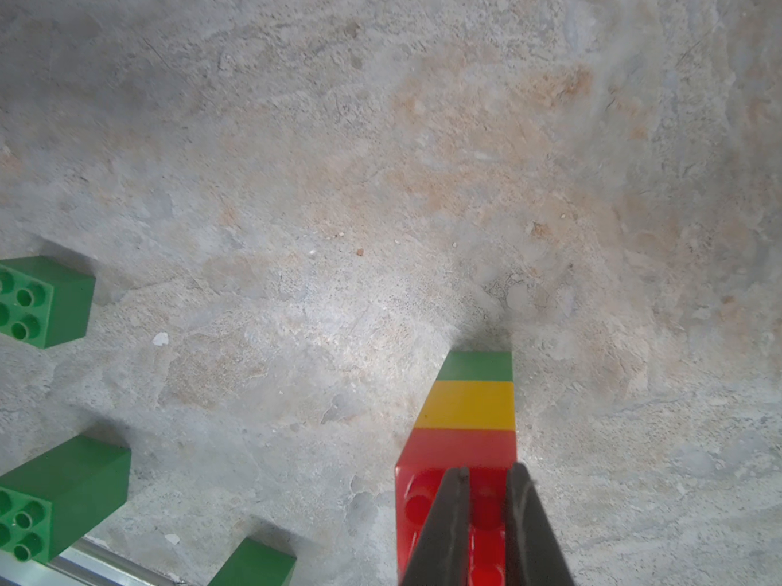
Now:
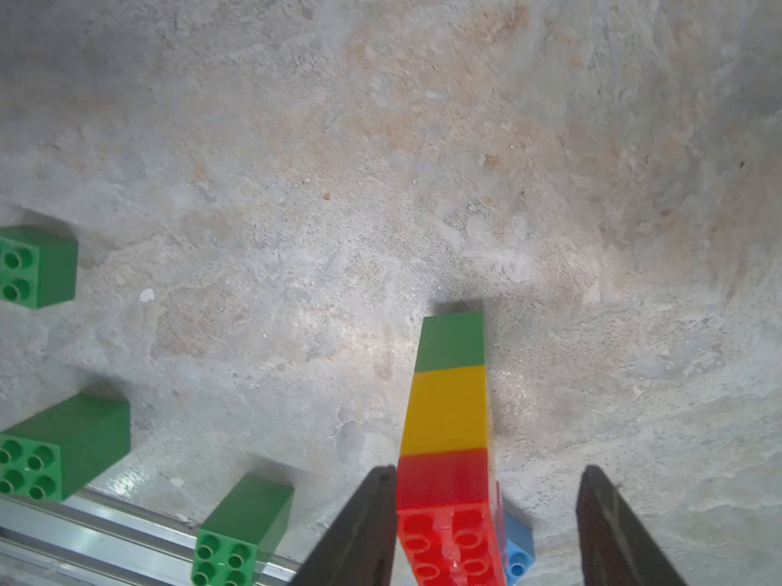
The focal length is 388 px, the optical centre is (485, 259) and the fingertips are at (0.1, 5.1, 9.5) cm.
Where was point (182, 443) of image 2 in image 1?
[181, 498]
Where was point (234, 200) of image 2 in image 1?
[262, 249]
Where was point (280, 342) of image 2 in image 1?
[296, 401]
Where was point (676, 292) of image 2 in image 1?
[732, 386]
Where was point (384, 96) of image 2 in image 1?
[430, 153]
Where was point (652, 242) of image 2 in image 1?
[710, 330]
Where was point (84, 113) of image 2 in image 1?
[115, 147]
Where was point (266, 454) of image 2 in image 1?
[270, 519]
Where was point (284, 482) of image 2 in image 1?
[287, 551]
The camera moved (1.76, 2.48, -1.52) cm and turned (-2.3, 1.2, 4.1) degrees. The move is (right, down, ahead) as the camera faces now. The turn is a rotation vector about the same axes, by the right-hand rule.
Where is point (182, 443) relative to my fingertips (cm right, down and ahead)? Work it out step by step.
Match in image 1: (181, 498)
Lens distortion: small
Without the rotation = (181, 498) rotated by (2.3, -1.2, -4.1) degrees = (193, 502)
Shift in y = 502 - 443 = 59 px
Pixels from centre = 502 - 259 = 243 px
Depth = (focal length * move down - pixels from centre * move ahead) / shift = (388 * 2.48 - 243 * (-1.52)) / 59 = (962.24 - (-369.36)) / 59 = 1331.6 / 59 = 22.6 cm
Right of the camera ≈ -17.7 cm
Down from the camera ≈ 9.9 cm
From the fingertips = (right, down, depth) - fingertips = (-17.7, 9.9, 22.6) - (0.1, 5.1, 9.5) = (-17.8, 4.8, 13.1) cm
Between the fingers? no
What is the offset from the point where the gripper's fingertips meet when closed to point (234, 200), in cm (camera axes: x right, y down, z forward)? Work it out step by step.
Match in image 1: (262, 249)
Lens distortion: small, but non-square pixels can throw off triangulation
Depth by eye ≈ 20.7 cm
Right of the camera ≈ -13.3 cm
Down from the camera ≈ -3.0 cm
From the fingertips = (right, down, depth) - fingertips = (-13.3, -3.0, 20.7) - (0.1, 5.1, 9.5) = (-13.4, -8.1, 11.2) cm
Between the fingers? no
